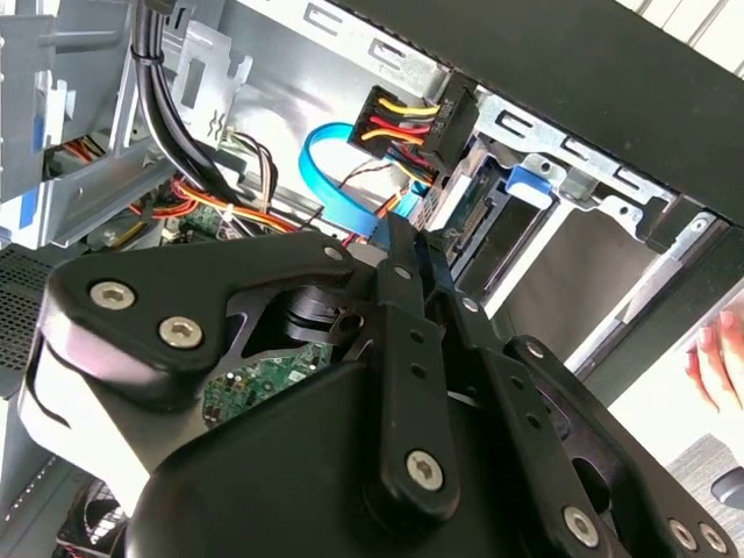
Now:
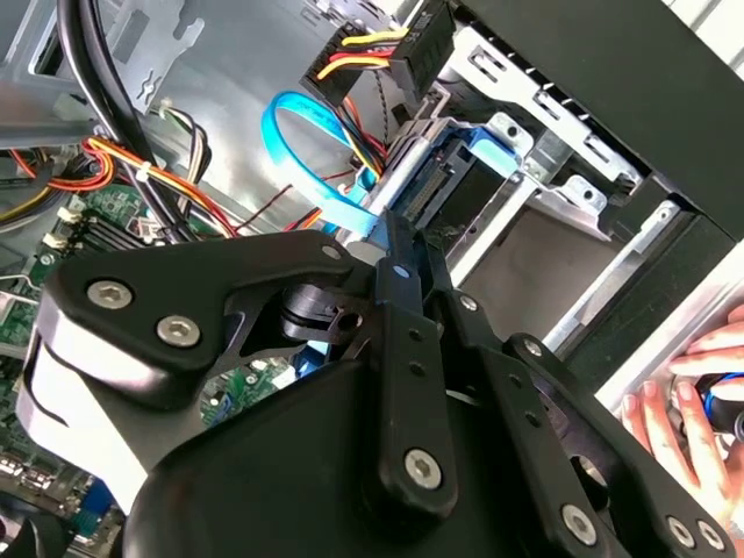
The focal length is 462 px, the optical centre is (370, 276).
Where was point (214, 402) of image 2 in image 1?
[312, 366]
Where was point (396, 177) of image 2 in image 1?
[446, 206]
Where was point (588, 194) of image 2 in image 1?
[624, 210]
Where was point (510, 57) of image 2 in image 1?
[536, 115]
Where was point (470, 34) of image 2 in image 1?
[495, 101]
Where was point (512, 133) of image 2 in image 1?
[545, 168]
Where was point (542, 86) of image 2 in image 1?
[568, 135]
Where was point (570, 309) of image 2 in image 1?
[611, 311]
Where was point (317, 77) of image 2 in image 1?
[361, 138]
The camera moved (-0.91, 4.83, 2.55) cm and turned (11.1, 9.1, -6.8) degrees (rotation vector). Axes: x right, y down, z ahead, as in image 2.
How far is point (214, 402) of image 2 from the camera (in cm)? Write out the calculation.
Match in image 1: (312, 366)
Lens distortion: small
With the camera's turn undone = (312, 366) rotated by (-11.1, -9.1, 6.8) degrees = (212, 456)
Disparity in y = 456 - 402 = 54 px
Pixels from centre = 456 - 276 = 180 px
Depth = (focal length · move down - pixels from centre · move ahead) / disparity = (462 · 4.83 - 180 · 2.55) / 54 = (2231.46 - 459) / 54 = 1772.46 / 54 = 32.8 cm
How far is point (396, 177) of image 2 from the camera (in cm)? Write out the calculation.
Match in image 1: (446, 206)
Lens distortion: small
With the camera's turn undone = (446, 206) rotated by (-11.1, -9.1, 6.8) degrees = (374, 301)
Disparity in y = 301 - 177 = 124 px
Pixels from centre = 301 - 276 = 25 px
Depth = (focal length · move down - pixels from centre · move ahead) / disparity = (462 · 4.83 - 25 · 2.55) / 124 = (2231.46 - 63.75) / 124 = 2167.71 / 124 = 17.5 cm
